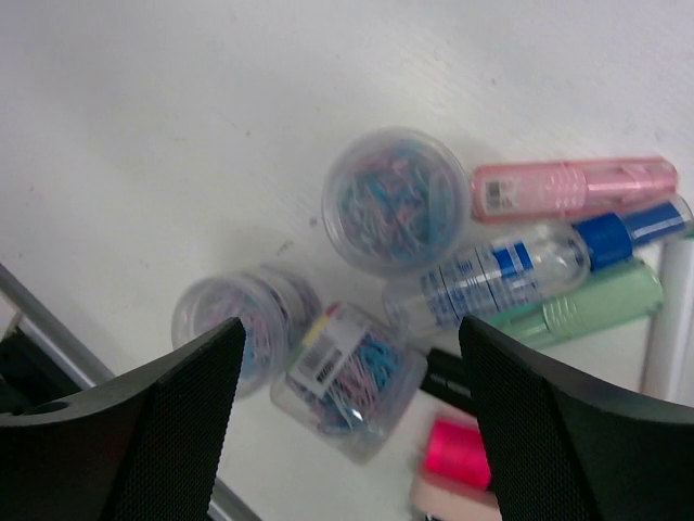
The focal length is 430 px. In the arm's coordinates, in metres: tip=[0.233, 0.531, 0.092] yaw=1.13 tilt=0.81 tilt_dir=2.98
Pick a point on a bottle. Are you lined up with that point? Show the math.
Bottle: at (534, 265)
Spot straight below the gripper: (385, 293)
Offset right in the image ≈ 0.064 m
Offset up in the image ≈ 0.016 m
Image right, in the arm's axes = (cos(yaw), sin(yaw)) = (cos(1.13), sin(1.13)) = (0.427, 0.904)
Image up, in the arm's axes = (-sin(yaw), cos(yaw)) = (-0.904, 0.427)
Move = offset right × image right + offset up × image up = 0.064 × (0.427, 0.904) + 0.016 × (-0.904, 0.427) = (0.013, 0.065) m
Target = tip + move = (0.233, 0.531) + (0.013, 0.065) = (0.246, 0.596) m
Distance to move = √(0.013² + 0.065²) = 0.066 m
Lined up (within 0.02 m)? 0.066 ≥ 0.02, so no
